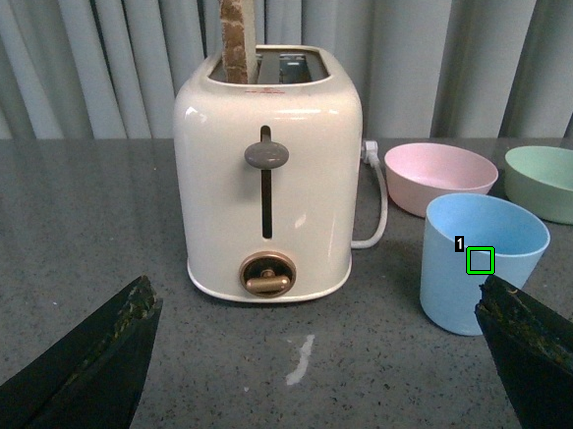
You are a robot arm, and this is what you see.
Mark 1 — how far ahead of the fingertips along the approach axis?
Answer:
4 inches
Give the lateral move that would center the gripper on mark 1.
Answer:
right 5 inches
